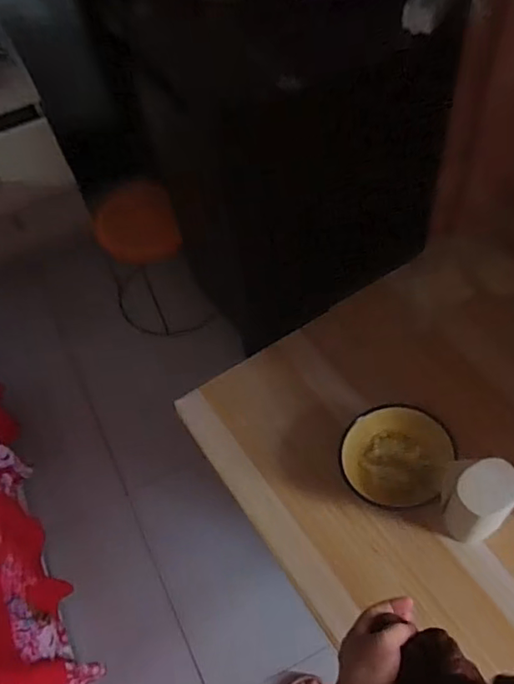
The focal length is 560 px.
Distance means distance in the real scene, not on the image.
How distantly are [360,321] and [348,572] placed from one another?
1.494 ft

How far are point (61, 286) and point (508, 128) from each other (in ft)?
4.244

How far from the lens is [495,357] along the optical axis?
92.8cm

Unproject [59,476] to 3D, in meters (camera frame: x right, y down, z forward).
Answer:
(-0.522, 0.390, 1.527)

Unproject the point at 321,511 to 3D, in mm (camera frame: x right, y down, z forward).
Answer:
(106, 280, 847)

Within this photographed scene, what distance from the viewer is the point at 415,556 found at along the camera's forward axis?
30.76 inches

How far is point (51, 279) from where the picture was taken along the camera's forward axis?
71.34 inches

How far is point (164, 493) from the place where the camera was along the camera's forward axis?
1491 millimetres

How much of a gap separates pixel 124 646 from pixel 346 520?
0.737 m

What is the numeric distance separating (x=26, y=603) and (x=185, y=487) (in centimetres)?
49.9

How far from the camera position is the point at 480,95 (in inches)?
41.33

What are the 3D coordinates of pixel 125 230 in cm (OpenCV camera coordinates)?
(-34.4, -26.3, 168.4)

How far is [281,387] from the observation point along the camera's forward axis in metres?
1.013

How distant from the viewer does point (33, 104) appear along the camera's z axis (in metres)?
1.751

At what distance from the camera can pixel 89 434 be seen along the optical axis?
161.5 centimetres

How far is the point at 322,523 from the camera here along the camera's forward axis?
834 millimetres

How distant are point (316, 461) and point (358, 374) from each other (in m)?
0.178

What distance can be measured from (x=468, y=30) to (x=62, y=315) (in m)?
1.275
